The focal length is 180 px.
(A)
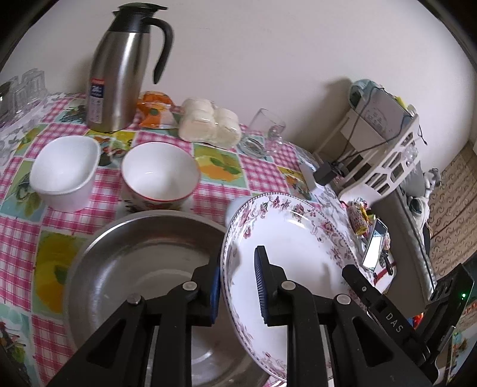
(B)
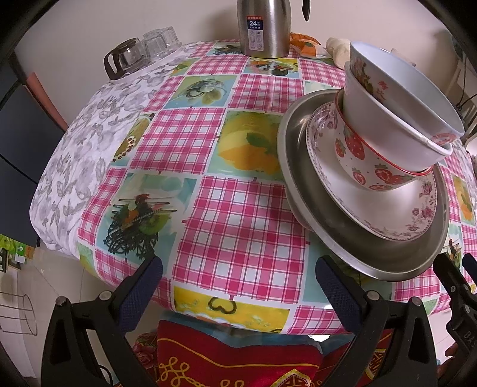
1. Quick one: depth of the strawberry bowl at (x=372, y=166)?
~0.113 m
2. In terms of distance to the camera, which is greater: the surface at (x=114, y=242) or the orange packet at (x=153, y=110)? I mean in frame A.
The orange packet at (x=153, y=110)
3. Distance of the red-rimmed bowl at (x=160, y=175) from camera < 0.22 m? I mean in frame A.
No
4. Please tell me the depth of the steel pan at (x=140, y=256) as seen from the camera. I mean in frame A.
~0.175 m
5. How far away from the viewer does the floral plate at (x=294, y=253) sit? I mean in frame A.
~0.180 m
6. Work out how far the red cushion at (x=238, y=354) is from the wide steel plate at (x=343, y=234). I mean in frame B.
~0.185 m
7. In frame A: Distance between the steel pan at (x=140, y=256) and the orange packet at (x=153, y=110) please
~0.315 m
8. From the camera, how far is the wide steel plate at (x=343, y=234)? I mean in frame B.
~0.126 m
